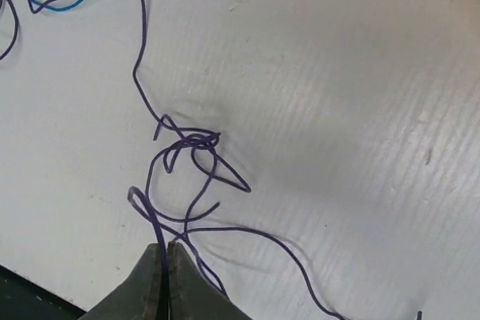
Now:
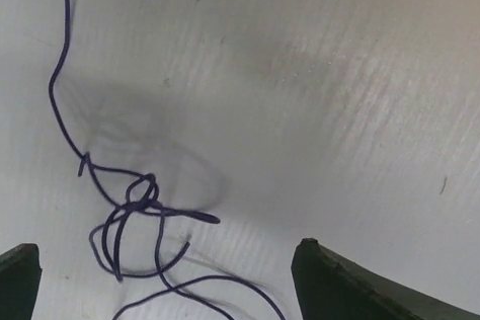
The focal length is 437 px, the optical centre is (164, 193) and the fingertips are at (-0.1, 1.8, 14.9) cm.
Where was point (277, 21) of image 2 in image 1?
[290, 25]
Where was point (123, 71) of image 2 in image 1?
[177, 62]
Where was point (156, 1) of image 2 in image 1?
[201, 13]
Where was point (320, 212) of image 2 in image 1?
[329, 178]
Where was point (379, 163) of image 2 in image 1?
[372, 136]
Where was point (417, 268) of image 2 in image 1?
[411, 230]
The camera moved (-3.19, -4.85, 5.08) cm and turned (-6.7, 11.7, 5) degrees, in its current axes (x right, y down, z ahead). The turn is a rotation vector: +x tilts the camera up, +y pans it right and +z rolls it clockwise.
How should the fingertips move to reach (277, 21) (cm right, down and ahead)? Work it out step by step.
Same point in image 1: (290, 25)
Lens distortion: small
Corrected for the turn = (290, 25) rotated by (6.7, -11.7, -5) degrees = (184, -37)
Disparity in x = 184 - 277 = -93 px
Pixels from centre = 184 - 164 = 20 px
Depth = (focal length × move right - pixels from centre × move ahead) / disparity = (437 × (-3.19) - 20 × 5.08) / (-93) = (-1394.03 - 101.6) / (-93) = -1495.63 / (-93) = 16.1 cm
Right of the camera = (x - centre x) × depth / focal length = (277 - 164) × 16.1 / 437 = 4.2 cm
Down from the camera = (y - centre y) × depth / focal length = (21 - 193) × 16.1 / 437 = -6.3 cm
Offset = (right, down, depth) - fingertips = (4.2, -6.3, 16.1) - (-0.1, 1.8, 14.9) = (4.3, -8.1, 1.2) cm
Would the fingertips close on that exact spot? no
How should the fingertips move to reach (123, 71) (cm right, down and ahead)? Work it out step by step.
Same point in image 1: (177, 62)
Lens distortion: small
Corrected for the turn = (177, 62) rotated by (6.7, -11.7, -5) degrees = (71, 4)
Disparity in y = 4 - 71 = -67 px
Pixels from centre = 4 - 193 = -189 px
Depth = (focal length × move down - pixels from centre × move ahead) / disparity = (437 × (-4.85) - (-189) × 5.08) / (-67) = (-2119.45 - (-960.12)) / (-67) = -1159.33 / (-67) = 17.3 cm
Right of the camera = (x - centre x) × depth / focal length = (123 - 164) × 17.3 / 437 = -1.6 cm
Down from the camera = (y - centre y) × depth / focal length = (71 - 193) × 17.3 / 437 = -4.8 cm
Offset = (right, down, depth) - fingertips = (-1.6, -4.8, 17.3) - (-0.1, 1.8, 14.9) = (-1.5, -6.6, 2.4) cm
Would the fingertips close on that exact spot? no
